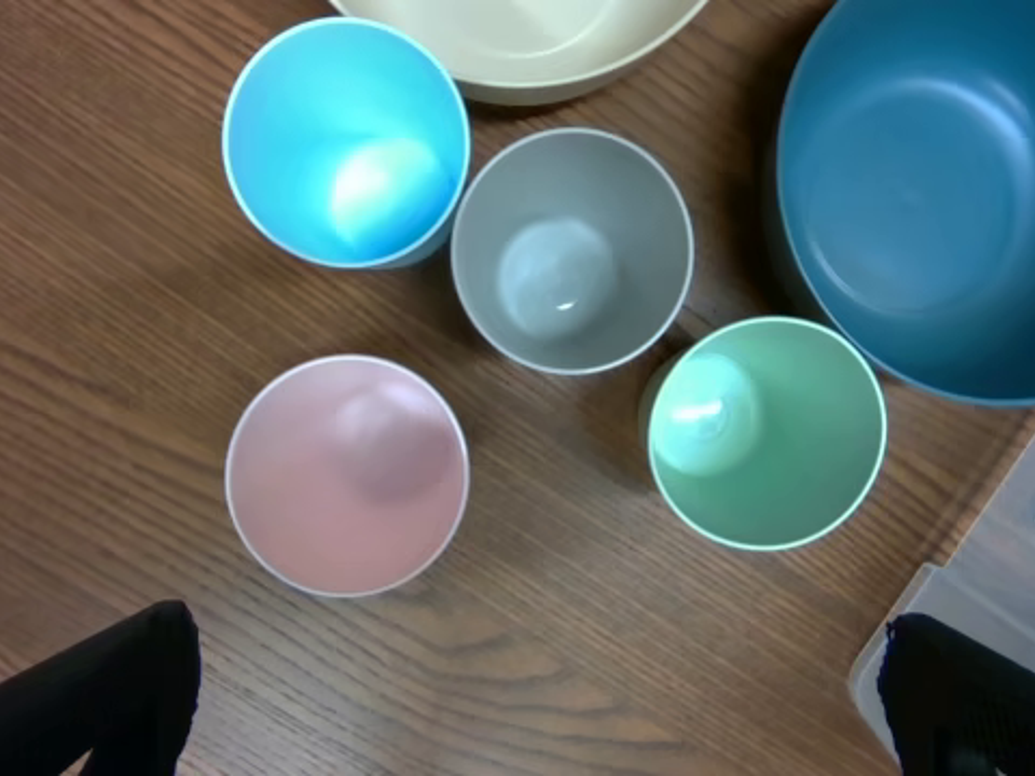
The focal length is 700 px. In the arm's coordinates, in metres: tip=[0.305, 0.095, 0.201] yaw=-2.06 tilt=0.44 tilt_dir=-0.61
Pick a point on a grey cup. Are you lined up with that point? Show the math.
Grey cup: at (570, 248)
Going straight down, the gripper lands at: (519, 457)
Offset right in the picture ≈ 0.021 m
Offset up in the picture ≈ 0.090 m
Picture right, in the arm's axes = (cos(yaw), sin(yaw)) = (cos(-2.06), sin(-2.06)) = (-0.470, -0.883)
Picture up, in the arm's axes = (-sin(yaw), cos(yaw)) = (0.883, -0.470)
Move = offset right * picture right + offset up * picture up = 0.021 * (-0.470, -0.883) + 0.090 * (0.883, -0.470) = (0.070, -0.061) m
Target = tip + move = (0.305, 0.095) + (0.070, -0.061) = (0.375, 0.034) m
Length of the move = sqrt(0.070^2 + (-0.061)^2) = 0.093 m
Lined up (within 0.02 m)? 0.093 >= 0.02, so no
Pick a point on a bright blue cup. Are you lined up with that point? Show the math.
Bright blue cup: at (346, 139)
Going straight down, the gripper lands at: (519, 457)
Offset right in the picture ≈ -0.071 m
Offset up in the picture ≈ 0.131 m
Picture right, in the arm's axes = (cos(yaw), sin(yaw)) = (cos(-2.06), sin(-2.06)) = (-0.470, -0.883)
Picture up, in the arm's axes = (-sin(yaw), cos(yaw)) = (0.883, -0.470)
Move = offset right * picture right + offset up * picture up = -0.071 * (-0.470, -0.883) + 0.131 * (0.883, -0.470) = (0.149, 0.001) m
Target = tip + move = (0.305, 0.095) + (0.149, 0.001) = (0.454, 0.096) m
Length of the move = sqrt(0.149^2 + 0.001^2) = 0.149 m
Lined up (within 0.02 m)? 0.149 >= 0.02, so no
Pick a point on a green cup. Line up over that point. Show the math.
Green cup: at (764, 434)
Going straight down, the gripper lands at: (519, 457)
Offset right in the picture ≈ 0.106 m
Offset up in the picture ≈ 0.010 m
Picture right, in the arm's axes = (cos(yaw), sin(yaw)) = (cos(-2.06), sin(-2.06)) = (-0.470, -0.883)
Picture up, in the arm's axes = (-sin(yaw), cos(yaw)) = (0.883, -0.470)
Move = offset right * picture right + offset up * picture up = 0.106 * (-0.470, -0.883) + 0.010 * (0.883, -0.470) = (-0.041, -0.098) m
Target = tip + move = (0.305, 0.095) + (-0.041, -0.098) = (0.264, -0.003) m
Length of the move = sqrt((-0.041)^2 + (-0.098)^2) = 0.106 m
Lined up already (within 0.02 m)? 0.106 >= 0.02, so no
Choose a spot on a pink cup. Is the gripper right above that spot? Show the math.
Pink cup: at (346, 475)
Going straight down, the gripper lands at: (519, 457)
Offset right in the picture ≈ -0.072 m
Offset up in the picture ≈ -0.007 m
Picture right, in the arm's axes = (cos(yaw), sin(yaw)) = (cos(-2.06), sin(-2.06)) = (-0.470, -0.883)
Picture up, in the arm's axes = (-sin(yaw), cos(yaw)) = (0.883, -0.470)
Move = offset right * picture right + offset up * picture up = -0.072 * (-0.470, -0.883) + (-0.007) * (0.883, -0.470) = (0.028, 0.067) m
Target = tip + move = (0.305, 0.095) + (0.028, 0.067) = (0.333, 0.162) m
Length of the move = sqrt(0.028^2 + 0.067^2) = 0.073 m
Lined up (within 0.02 m)? 0.073 >= 0.02, so no
